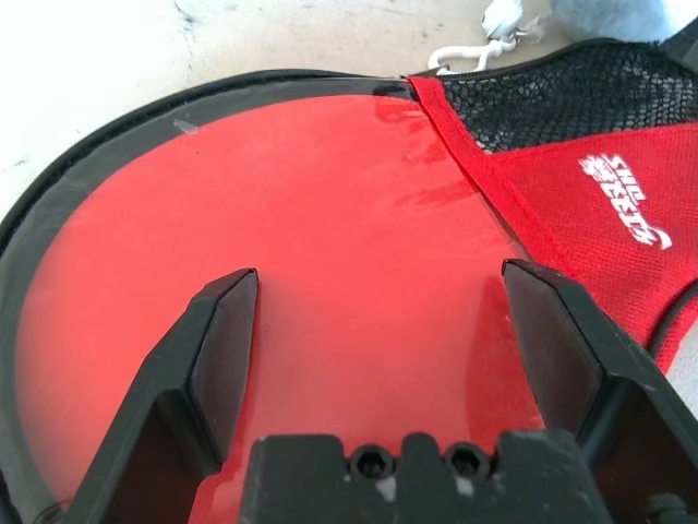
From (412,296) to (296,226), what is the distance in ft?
0.141

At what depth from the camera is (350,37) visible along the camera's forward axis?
0.222 m

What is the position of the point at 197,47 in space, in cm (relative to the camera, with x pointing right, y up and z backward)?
(-7.3, 10.5, -20.9)

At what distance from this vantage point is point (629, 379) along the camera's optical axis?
0.074 m

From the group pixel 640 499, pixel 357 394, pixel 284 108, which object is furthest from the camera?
pixel 284 108

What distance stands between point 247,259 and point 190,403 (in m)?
0.061

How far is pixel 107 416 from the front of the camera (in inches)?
4.41

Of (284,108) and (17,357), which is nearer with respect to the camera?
(17,357)

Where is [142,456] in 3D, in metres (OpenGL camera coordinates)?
(-0.033, -0.031, -0.069)

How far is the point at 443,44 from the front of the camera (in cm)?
22.6

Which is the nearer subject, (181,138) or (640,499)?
(640,499)

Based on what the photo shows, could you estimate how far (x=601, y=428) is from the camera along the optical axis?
3.12 inches

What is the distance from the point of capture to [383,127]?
0.161 metres

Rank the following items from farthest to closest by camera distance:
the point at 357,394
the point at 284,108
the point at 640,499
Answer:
1. the point at 284,108
2. the point at 357,394
3. the point at 640,499

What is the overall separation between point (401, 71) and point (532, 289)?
0.148 metres

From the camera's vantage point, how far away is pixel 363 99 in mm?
166

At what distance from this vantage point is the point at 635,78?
173mm

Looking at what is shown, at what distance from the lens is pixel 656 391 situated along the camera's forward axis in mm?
71

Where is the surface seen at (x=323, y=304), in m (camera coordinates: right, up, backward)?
(-0.007, -0.012, -0.128)

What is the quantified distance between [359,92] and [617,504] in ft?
0.489

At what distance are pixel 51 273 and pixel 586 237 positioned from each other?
0.541 feet

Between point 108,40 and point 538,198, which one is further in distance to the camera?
point 108,40

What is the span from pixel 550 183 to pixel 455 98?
0.050m
